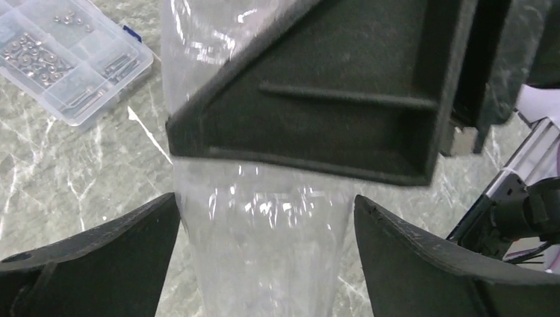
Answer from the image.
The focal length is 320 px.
viewer distance to pixel <557, 27>: 3.5 in
camera range to pixel <145, 1>: 19.2 in
depth to pixel <54, 195>: 14.5 in
farthest of pixel <524, 151> and pixel <203, 122>: pixel <524, 151>
depth reading for pixel <429, 162>: 3.4 in
camera-to-pixel <559, 23> distance: 3.5 in
pixel <54, 195> / pixel <203, 122> distance: 14.3 in
